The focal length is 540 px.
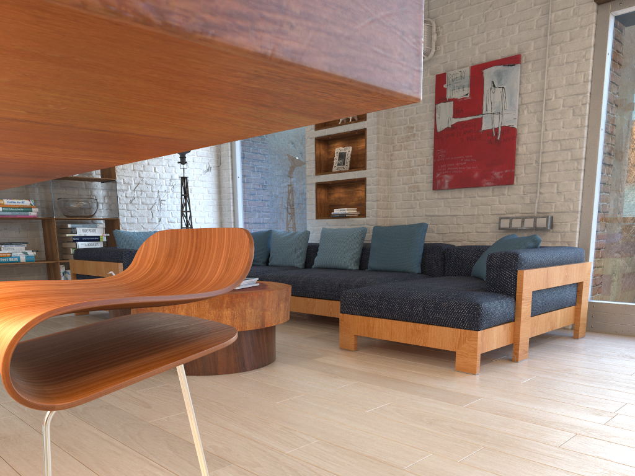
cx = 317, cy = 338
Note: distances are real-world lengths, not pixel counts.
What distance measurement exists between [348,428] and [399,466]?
38 cm

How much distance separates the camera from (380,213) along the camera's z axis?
16.8ft

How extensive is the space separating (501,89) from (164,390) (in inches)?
137

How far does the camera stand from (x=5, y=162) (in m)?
0.65

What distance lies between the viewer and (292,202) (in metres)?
6.26

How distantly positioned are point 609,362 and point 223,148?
5.37m

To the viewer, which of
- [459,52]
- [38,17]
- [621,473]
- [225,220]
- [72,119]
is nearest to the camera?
[38,17]

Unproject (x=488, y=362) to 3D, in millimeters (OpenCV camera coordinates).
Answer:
(996, 141, 3152)

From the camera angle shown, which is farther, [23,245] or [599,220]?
[23,245]

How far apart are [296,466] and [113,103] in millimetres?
1531

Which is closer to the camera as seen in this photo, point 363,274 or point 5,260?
point 363,274

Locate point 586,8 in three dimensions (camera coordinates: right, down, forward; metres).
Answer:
(1.87, -2.29, 3.75)

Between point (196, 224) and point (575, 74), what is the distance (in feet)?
14.9

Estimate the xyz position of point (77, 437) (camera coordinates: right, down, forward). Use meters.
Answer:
(-0.92, 0.38, 2.07)

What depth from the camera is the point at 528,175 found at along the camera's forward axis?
4204 millimetres

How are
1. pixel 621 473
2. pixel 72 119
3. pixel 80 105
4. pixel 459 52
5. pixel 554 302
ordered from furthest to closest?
pixel 459 52
pixel 554 302
pixel 621 473
pixel 72 119
pixel 80 105

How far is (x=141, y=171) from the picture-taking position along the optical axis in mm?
6275

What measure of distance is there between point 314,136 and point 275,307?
3108mm

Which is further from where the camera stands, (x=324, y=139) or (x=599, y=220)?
(x=324, y=139)

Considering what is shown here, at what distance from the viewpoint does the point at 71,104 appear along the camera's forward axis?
37 cm

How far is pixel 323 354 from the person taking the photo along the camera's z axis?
343cm

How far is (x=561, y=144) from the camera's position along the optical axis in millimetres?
3996

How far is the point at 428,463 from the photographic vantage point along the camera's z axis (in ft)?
5.88
